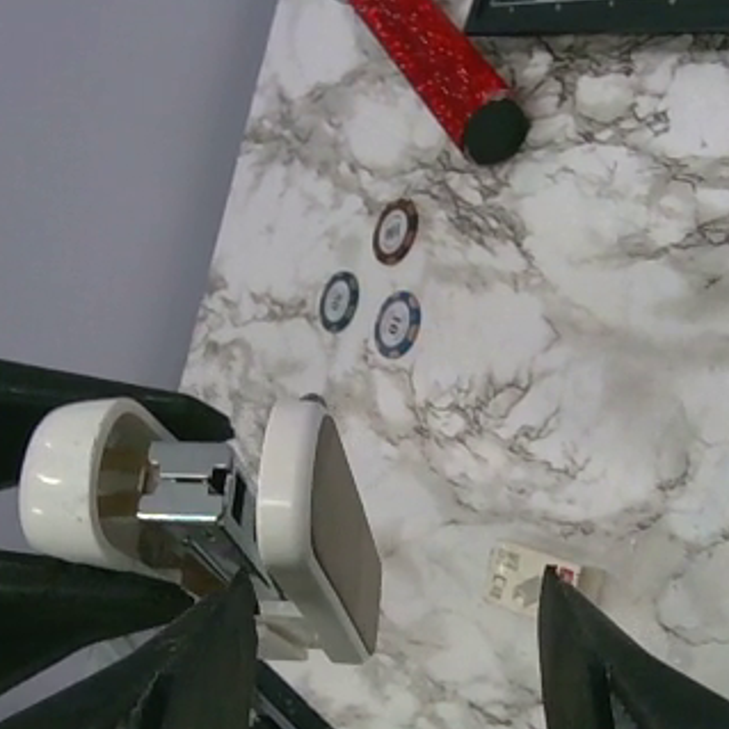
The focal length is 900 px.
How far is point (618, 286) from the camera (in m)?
0.405
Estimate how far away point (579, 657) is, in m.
0.109
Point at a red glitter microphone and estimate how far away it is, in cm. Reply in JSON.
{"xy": [469, 101], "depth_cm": 44.7}
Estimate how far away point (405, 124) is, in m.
0.547
